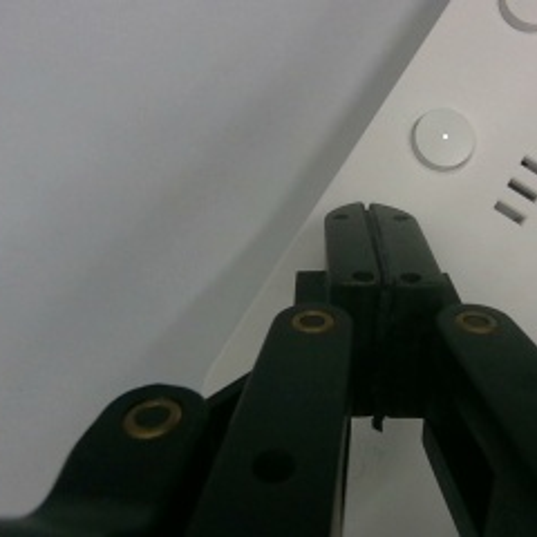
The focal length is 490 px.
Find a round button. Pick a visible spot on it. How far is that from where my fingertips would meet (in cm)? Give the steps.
Where the fingertips would meet: pixel (355, 247), depth ≈ 10.8 cm
Round button: pixel (444, 135), depth ≈ 11.3 cm
Ahead = object depth - fingertip depth = 11.3 - 10.8 = 0.5 cm
Right of the fingertips ≈ 2.1 cm
Down from the fingertips ≈ -2.7 cm
Straight-line distance = sqrt(ahead^2 + right^2 + down^2) = sqrt(0.5^2 + 2.1^2 + (-2.7)^2) = 3.5 cm
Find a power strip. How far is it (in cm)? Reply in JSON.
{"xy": [526, 137], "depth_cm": 11.6}
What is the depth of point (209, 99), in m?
0.146
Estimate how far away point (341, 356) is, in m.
0.067
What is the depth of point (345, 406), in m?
0.061
